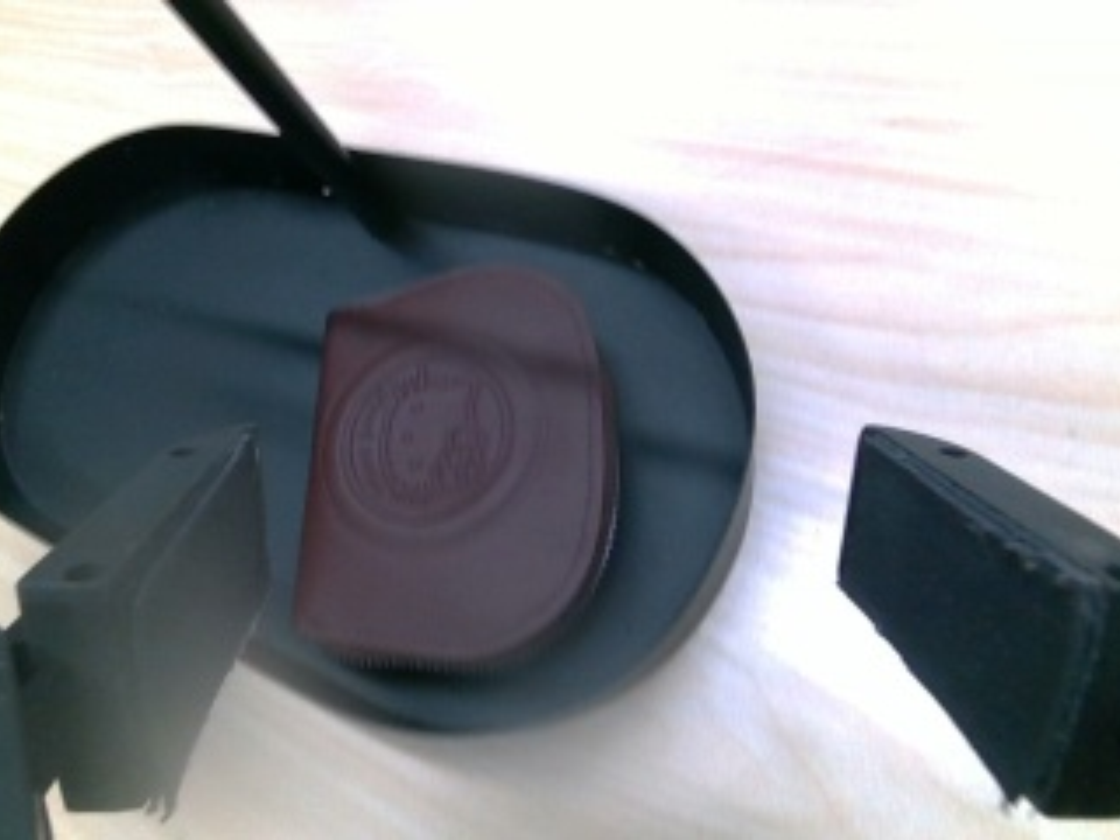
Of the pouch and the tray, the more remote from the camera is the tray.
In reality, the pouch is 8 cm wide.
